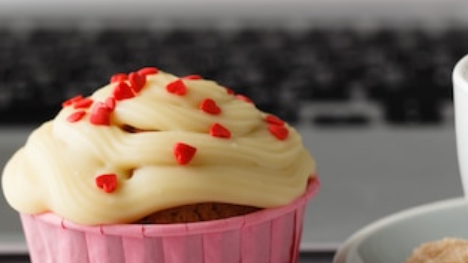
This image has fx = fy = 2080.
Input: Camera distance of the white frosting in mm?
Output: 470 mm
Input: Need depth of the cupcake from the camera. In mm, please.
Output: 469 mm
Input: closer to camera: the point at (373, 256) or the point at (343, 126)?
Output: The point at (373, 256)
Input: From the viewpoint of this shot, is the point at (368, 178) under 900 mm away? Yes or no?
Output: Yes
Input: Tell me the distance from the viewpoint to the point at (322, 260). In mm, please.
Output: 566 mm
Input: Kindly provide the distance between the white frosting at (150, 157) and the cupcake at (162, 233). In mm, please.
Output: 17 mm
